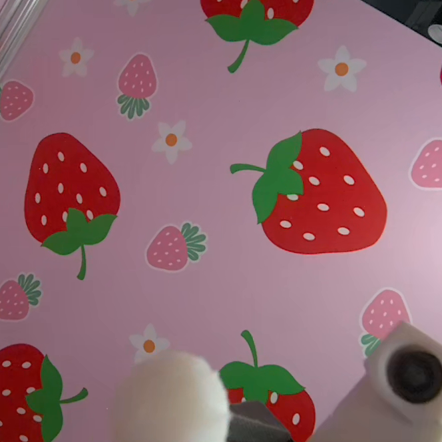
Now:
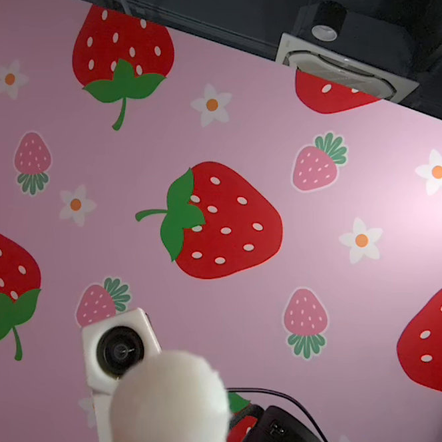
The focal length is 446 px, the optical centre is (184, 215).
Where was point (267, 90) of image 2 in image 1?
[408, 67]
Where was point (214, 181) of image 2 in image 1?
[323, 152]
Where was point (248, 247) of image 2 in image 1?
[343, 230]
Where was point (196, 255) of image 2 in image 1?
[285, 224]
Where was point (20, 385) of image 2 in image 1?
[78, 303]
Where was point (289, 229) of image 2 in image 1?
[393, 223]
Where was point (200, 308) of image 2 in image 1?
[276, 279]
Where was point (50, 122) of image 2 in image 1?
[164, 48]
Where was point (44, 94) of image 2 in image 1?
[164, 18]
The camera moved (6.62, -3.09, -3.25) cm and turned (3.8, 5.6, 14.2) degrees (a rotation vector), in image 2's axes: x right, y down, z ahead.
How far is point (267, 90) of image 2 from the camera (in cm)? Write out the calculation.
Same point in image 1: (408, 67)
Lens distortion: small, but non-square pixels can throw off triangulation
Depth by eye ≈ 67.8 cm
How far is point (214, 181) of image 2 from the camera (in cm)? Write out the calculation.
Same point in image 1: (323, 152)
Lens distortion: small
Corrected for the turn = (323, 152) rotated by (-3.8, -5.6, -14.2) degrees = (261, 157)
Parallax in x = 261 - 214 = 47 px
Pixels from centre = 261 - 184 = 77 px
Depth = (focal length * move right - pixels from centre * move ahead) / parallax = (446 * 6.62 - 77 * (-3.25)) / 47 = (2952.52 - (-250.25)) / 47 = 3202.77 / 47 = 68.1 cm
